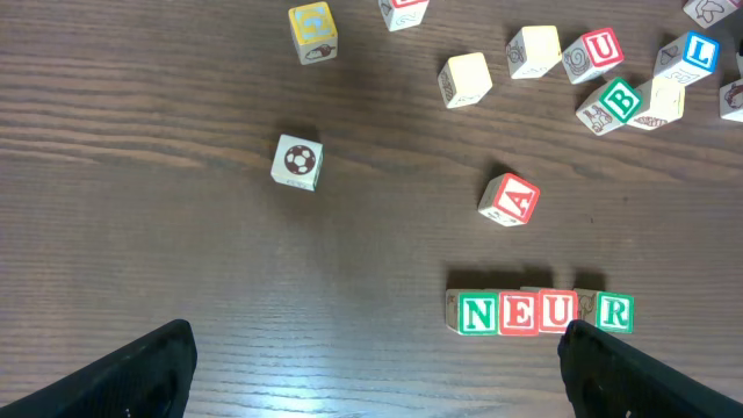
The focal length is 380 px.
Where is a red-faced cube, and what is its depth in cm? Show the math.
Position in the image: (519, 307)
Edge pixels: (520, 292), (520, 334)
Size in the image = 334 - 292 = 42 px
True size ≈ 3.0 cm
Distance = focal length * true size / size in the image = 380 * 3.0 / 42 = 27.1 cm
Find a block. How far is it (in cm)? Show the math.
Position in the image: (466, 81)
Edge pixels: (439, 85), (489, 75)
Size in the image = sqrt((489 - 439)^2 + (85 - 75)^2) = 51 px
True size ≈ 4.0 cm
Distance = focal length * true size / size in the image = 380 * 4.0 / 51 = 29.8 cm
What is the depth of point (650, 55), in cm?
34.6
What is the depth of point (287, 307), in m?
0.280
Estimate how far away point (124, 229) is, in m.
0.273
